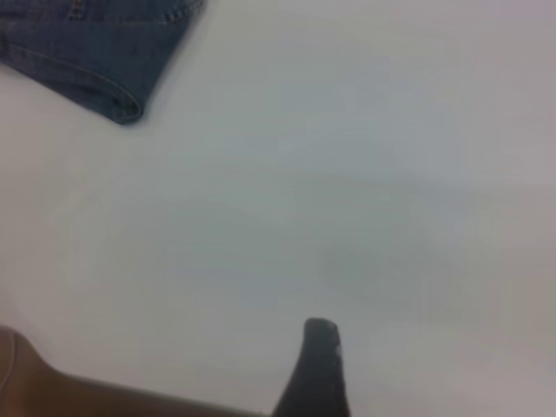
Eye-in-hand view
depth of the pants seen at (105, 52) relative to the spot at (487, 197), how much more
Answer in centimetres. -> 7.9 centimeters.
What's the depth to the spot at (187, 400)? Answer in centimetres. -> 38.5 centimeters.
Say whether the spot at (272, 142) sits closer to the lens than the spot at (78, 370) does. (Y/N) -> N.
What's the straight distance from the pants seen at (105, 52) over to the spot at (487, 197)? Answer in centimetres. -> 38.4 centimeters.
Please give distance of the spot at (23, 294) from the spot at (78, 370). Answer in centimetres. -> 8.2 centimeters.
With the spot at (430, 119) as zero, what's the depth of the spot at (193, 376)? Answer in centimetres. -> -9.2 centimeters.
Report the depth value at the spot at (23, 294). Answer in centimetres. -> 43.1 centimeters.
